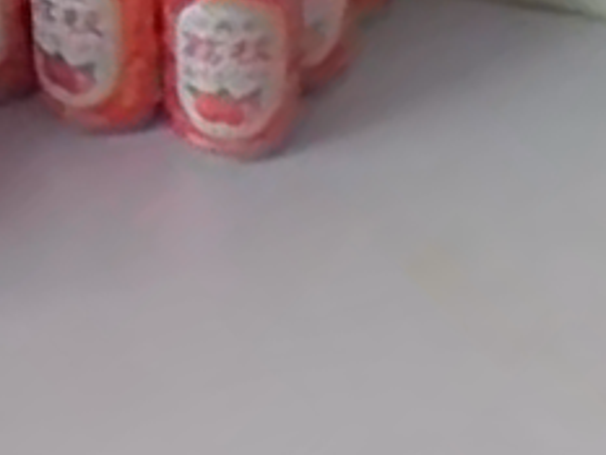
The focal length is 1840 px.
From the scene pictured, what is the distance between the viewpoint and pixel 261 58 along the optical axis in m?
0.822

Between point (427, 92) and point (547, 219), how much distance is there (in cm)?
8.5

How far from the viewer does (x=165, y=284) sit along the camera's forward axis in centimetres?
84.5

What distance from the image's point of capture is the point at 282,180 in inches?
34.11

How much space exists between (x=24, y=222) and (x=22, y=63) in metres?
0.083

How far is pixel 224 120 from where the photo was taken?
33.23 inches

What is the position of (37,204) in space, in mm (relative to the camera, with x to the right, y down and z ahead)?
(-121, -11, 838)

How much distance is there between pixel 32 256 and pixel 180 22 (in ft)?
0.410

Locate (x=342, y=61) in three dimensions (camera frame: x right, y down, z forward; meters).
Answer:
(0.019, -0.083, 0.914)

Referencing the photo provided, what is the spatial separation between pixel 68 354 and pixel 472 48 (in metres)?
0.249

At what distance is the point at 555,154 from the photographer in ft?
2.914

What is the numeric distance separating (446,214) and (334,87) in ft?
0.285

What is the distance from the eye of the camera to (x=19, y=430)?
0.846m

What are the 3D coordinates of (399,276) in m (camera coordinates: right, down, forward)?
(0.045, 0.023, 0.869)

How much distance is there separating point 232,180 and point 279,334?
7.5 centimetres

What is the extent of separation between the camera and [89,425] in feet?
2.809

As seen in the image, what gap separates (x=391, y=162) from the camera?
2.897 ft

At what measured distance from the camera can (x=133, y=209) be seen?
83.9 cm
